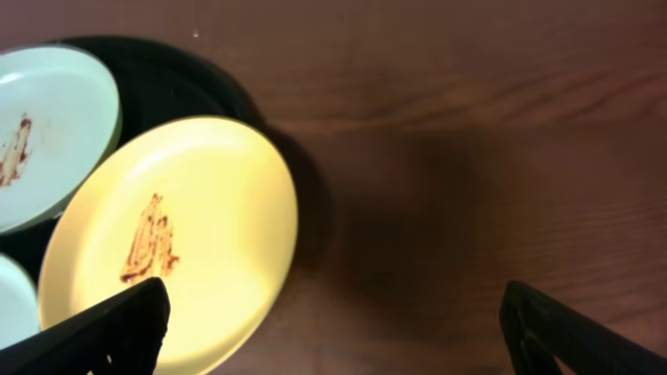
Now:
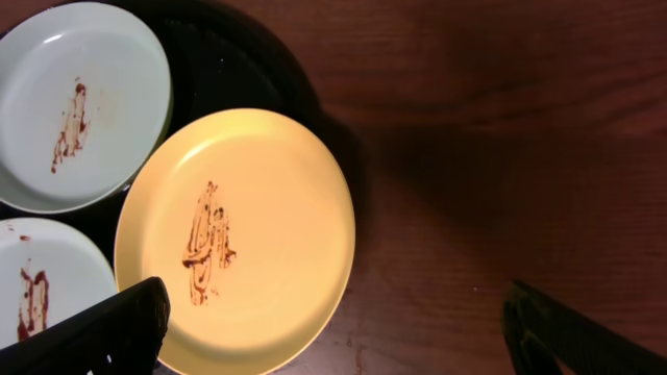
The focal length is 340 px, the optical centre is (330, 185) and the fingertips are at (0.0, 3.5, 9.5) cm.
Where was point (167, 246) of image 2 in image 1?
[104, 262]
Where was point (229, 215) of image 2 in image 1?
[173, 222]
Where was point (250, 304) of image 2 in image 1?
[193, 310]
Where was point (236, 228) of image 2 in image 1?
[179, 235]
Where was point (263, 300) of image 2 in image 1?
[207, 304]
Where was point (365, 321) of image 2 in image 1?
[320, 320]
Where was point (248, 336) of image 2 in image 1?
[190, 343]
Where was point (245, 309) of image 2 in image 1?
[187, 317]
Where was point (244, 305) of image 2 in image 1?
[186, 312]
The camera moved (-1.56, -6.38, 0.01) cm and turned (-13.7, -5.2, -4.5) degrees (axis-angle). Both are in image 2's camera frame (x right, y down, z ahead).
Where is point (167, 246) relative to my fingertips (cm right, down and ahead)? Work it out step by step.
In image 1: (104, 262)
Lens distortion: small
Corrected for the turn = (104, 262) rotated by (13.7, 5.2, 4.5) degrees = (148, 162)
Shift in y = 162 − 246 = -84 px
Pixels from centre = 162 − 185 = -23 px
Depth = (focal length × move down − pixels from centre × move ahead) ÷ shift = (340 × (-6.38) − (-23) × 0.01) ÷ (-84) = (-2169.2 − (-0.23)) ÷ (-84) = -2168.97 ÷ (-84) = 25.8 cm
Right of the camera = (x − centre x) × depth ÷ focal length = (167 − 330) × 25.8 ÷ 340 = -12.4 cm
Down from the camera = (y − centre y) × depth ÷ focal length = (246 − 185) × 25.8 ÷ 340 = 4.6 cm
From the fingertips = (right, down, depth) − fingertips = (-12.4, 4.6, 25.8) − (0.0, 3.5, 9.5) = (-12.4, 1.1, 16.3) cm
Would closing now pinch that exact spot? no
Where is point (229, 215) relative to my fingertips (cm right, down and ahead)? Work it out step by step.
In image 1: (173, 222)
Lens distortion: small
Corrected for the turn = (173, 222) rotated by (13.7, 5.2, 4.5) degrees = (209, 130)
Shift in y = 130 − 215 = -85 px
Pixels from centre = 130 − 185 = -55 px
Depth = (focal length × move down − pixels from centre × move ahead) ÷ shift = (340 × (-6.38) − (-55) × 0.01) ÷ (-85) = (-2169.2 − (-0.55)) ÷ (-85) = -2168.65 ÷ (-85) = 25.5 cm
Right of the camera = (x − centre x) × depth ÷ focal length = (229 − 330) × 25.5 ÷ 340 = -7.6 cm
Down from the camera = (y − centre y) × depth ÷ focal length = (215 − 185) × 25.5 ÷ 340 = 2.2 cm
From the fingertips = (right, down, depth) − fingertips = (-7.6, 2.2, 25.5) − (0.0, 3.5, 9.5) = (-7.6, -1.3, 16.0) cm
Would closing now pinch that exact spot? no
